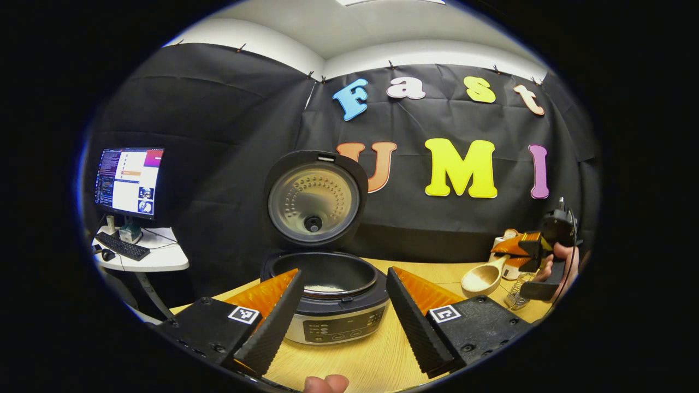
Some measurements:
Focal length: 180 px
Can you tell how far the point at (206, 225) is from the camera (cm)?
It's about 62.9 centimetres away.
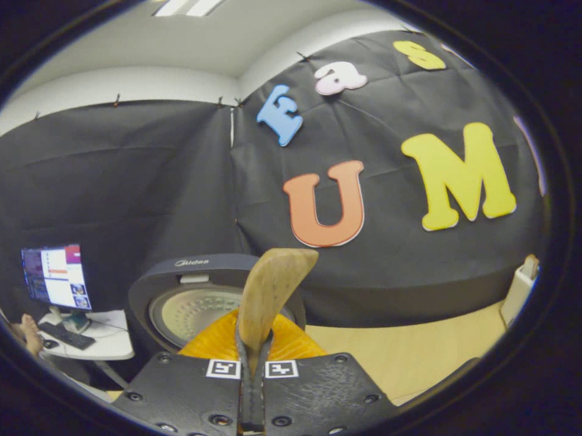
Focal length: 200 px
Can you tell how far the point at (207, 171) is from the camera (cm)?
It's about 94.6 centimetres away.
